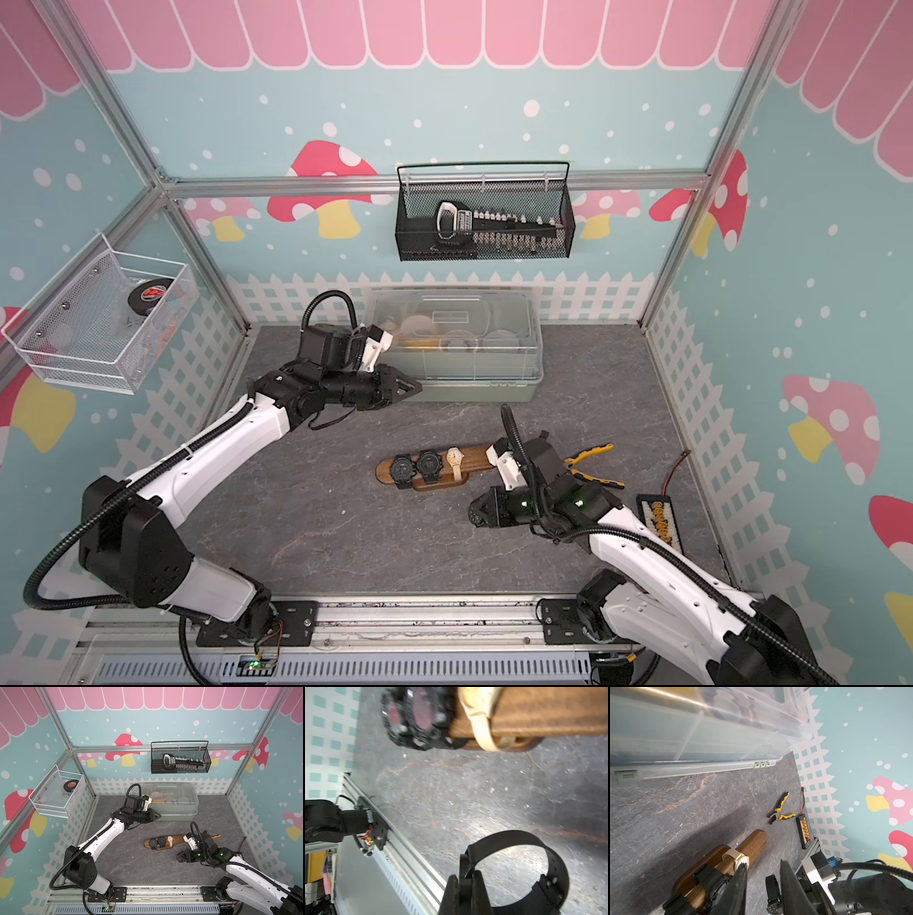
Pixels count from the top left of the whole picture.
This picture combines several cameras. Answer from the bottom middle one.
As seen in the photo, which lies farther from the camera: pixel 498,816 or the black watch near 554,881? Use a full sentence.
Of pixel 498,816 and the black watch near 554,881, the one farther from the camera is pixel 498,816.
which of pixel 380,886 and pixel 576,814 does the camera see from farther away
Use a full sentence.
In this photo, of pixel 380,886 and pixel 576,814, the more distant one is pixel 380,886.
distance camera pixel 455,860
Tell me briefly.
Along the camera's viewing axis, pixel 455,860 is 0.247m out.
What's farther from the viewpoint: pixel 340,898 or pixel 350,824? Use a full sentence.
Between pixel 340,898 and pixel 350,824, the greater distance from the camera belongs to pixel 340,898.
How far is pixel 527,884 from me, looking through this camera? Tell me briefly.
Pixel 527,884 is at a depth of 0.175m.
How far would I have to move to get from the black watch near 554,881 to pixel 380,886 in a straight line? Use a full sentence.
Taking depth into account, the black watch near 554,881 and pixel 380,886 are 0.448m apart.
